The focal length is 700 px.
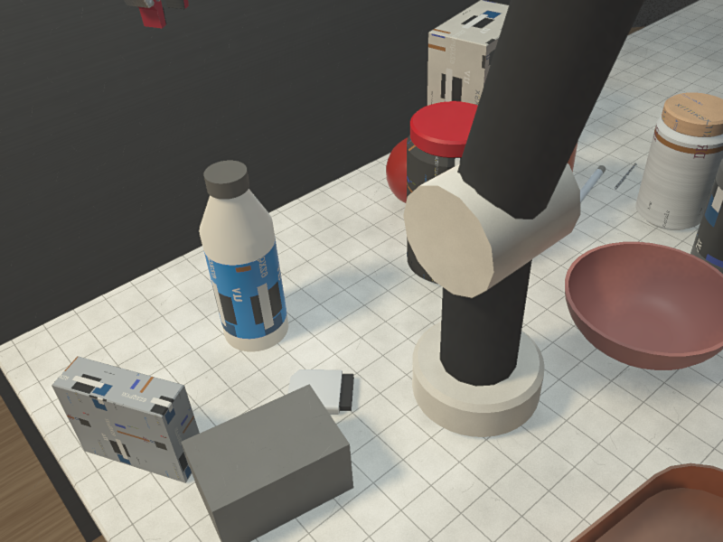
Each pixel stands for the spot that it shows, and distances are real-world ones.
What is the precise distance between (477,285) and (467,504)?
0.154 m

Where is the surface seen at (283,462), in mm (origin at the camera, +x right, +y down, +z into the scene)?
(-48, 117, 428)

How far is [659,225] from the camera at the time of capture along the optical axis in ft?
2.165

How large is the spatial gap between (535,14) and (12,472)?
1415 millimetres

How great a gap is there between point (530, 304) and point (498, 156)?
26.3 centimetres

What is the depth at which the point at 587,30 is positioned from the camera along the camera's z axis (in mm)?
296

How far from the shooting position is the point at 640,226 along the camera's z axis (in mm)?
671

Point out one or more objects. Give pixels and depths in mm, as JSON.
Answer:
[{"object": "pen", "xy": [591, 182], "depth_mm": 717}, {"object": "plug", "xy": [326, 387], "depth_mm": 523}, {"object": "block", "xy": [269, 465], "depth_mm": 427}, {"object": "box", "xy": [128, 416], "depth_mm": 444}]

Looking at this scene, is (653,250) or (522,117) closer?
(522,117)

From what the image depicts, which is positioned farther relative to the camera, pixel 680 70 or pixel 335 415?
pixel 680 70

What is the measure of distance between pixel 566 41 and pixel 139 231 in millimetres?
820

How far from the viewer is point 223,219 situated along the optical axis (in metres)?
0.493

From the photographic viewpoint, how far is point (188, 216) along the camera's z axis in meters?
1.054

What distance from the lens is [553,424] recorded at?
50.1 cm

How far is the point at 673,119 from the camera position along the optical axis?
1.976 feet

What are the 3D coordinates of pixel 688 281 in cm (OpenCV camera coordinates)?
(26.6, 0.8, 56.9)

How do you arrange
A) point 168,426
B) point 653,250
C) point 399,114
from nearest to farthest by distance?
1. point 168,426
2. point 653,250
3. point 399,114

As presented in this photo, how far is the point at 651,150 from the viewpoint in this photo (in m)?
0.641
